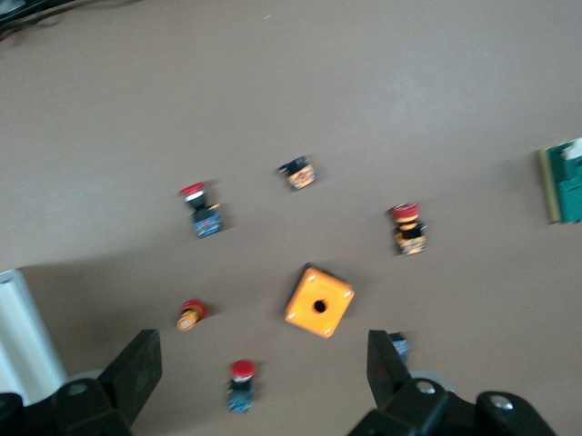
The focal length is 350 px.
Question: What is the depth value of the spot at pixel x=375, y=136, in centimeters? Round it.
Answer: 53 cm

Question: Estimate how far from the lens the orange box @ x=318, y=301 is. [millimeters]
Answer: 519 mm

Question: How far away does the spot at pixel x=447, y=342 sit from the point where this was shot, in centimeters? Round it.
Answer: 60 cm

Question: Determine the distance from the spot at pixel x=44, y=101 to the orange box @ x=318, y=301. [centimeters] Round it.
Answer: 50 cm

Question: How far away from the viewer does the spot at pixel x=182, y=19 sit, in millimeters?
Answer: 496 mm

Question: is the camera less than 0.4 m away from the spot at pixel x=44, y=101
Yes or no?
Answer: No

